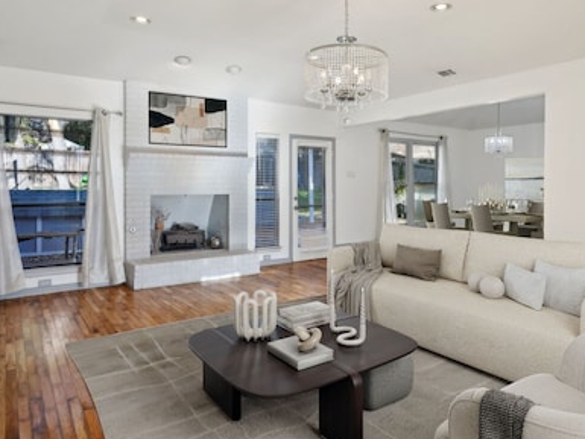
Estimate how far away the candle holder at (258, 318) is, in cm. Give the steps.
Endpoints: (256, 290), (256, 341)
True span: about 29.8 cm
Apparent span = 341 - 290 = 51 px
Focal length: about 440 px
Distance = focal length * true span / apparent span = 440 * 29.8 / 51 = 257.1 cm
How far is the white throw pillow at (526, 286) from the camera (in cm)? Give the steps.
Endpoints: (502, 278), (545, 294)
True span: about 31.6 cm
Apparent span = sqrt((545 - 502)^2 + (294 - 278)^2) = 46 px
Distance = focal length * true span / apparent span = 440 * 31.6 / 46 = 302.3 cm
